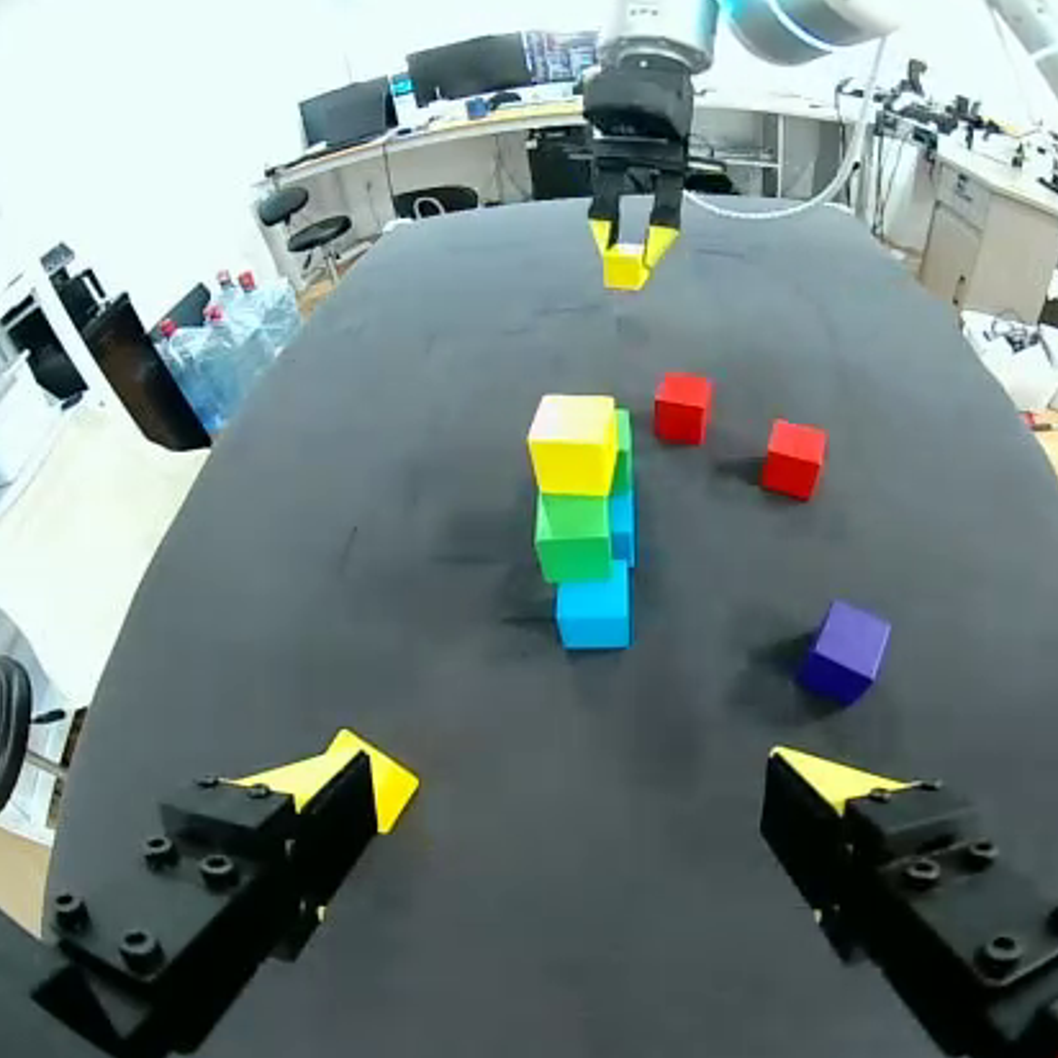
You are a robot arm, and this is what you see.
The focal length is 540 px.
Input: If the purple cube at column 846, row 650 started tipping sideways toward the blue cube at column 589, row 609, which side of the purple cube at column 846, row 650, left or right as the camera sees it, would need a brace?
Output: Left.
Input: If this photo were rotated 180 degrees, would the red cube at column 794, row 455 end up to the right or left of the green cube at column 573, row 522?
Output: Left.
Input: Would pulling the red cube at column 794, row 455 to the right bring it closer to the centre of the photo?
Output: No.
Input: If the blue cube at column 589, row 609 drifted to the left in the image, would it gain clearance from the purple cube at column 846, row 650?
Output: Yes.
